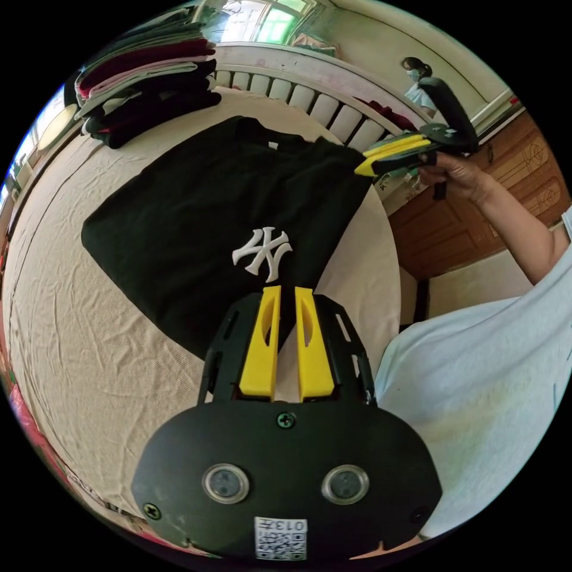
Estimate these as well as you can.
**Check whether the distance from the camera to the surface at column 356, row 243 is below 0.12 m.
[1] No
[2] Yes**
[1] No

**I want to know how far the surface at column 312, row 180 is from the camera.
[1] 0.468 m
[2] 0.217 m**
[2] 0.217 m

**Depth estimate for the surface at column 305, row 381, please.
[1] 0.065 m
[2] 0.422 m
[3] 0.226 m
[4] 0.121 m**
[1] 0.065 m

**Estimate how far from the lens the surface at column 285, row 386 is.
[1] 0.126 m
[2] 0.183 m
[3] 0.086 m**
[2] 0.183 m

